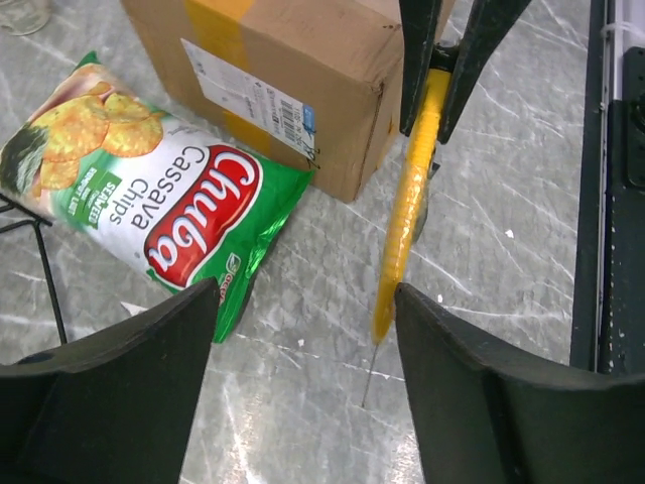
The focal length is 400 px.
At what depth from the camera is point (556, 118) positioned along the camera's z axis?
46.3 centimetres

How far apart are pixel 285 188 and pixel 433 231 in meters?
0.16

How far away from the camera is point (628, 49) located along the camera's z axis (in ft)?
1.61

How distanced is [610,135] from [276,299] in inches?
17.02

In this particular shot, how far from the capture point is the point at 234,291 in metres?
0.35

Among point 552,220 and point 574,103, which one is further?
point 574,103

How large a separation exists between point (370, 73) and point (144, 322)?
0.21 m

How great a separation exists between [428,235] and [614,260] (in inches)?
7.79

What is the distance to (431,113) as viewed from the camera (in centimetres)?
15.0

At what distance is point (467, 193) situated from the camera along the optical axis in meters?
0.43

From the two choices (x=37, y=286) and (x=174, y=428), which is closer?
(x=174, y=428)

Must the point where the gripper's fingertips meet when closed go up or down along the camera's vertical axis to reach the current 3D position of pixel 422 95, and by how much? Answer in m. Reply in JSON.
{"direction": "up", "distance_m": 0.074}

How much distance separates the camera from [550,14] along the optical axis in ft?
1.69

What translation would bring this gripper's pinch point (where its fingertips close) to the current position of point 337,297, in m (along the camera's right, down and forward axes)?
(0.021, 0.034, 0.235)

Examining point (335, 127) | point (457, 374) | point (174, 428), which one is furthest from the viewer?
point (335, 127)

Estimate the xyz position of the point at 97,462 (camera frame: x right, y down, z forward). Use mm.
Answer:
(-42, 41, 73)

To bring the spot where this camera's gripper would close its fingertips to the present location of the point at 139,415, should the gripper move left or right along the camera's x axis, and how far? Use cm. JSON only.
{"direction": "left", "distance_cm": 3.4}

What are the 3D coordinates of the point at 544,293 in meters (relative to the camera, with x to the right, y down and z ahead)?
(0.226, 0.050, 0.396)

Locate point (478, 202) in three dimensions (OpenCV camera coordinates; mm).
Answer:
(169, -46, 424)

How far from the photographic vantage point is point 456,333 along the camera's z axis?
0.09 m

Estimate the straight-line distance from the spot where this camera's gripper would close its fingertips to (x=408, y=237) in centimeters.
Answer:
4.5

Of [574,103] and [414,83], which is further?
[574,103]

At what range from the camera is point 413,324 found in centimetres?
12.0

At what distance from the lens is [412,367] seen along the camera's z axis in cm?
12.1

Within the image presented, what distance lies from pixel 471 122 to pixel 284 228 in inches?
9.85

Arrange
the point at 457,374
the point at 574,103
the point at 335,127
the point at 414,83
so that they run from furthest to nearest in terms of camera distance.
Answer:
the point at 574,103, the point at 335,127, the point at 414,83, the point at 457,374

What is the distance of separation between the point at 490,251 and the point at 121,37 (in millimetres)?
491
